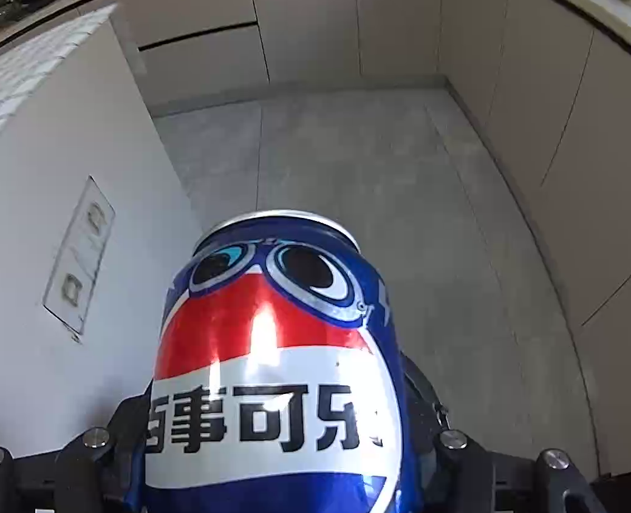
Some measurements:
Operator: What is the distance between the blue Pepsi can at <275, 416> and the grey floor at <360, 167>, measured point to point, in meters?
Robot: Approximately 1.400 m.
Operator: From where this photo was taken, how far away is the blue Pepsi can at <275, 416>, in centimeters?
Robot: It's roughly 7.0 cm from the lens.
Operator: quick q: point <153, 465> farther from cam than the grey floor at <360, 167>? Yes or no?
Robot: no
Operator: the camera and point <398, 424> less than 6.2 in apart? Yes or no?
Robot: yes
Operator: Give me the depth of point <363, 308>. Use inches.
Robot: Maybe 3.8 in.
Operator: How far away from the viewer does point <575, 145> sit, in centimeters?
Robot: Estimated at 81.4 cm.
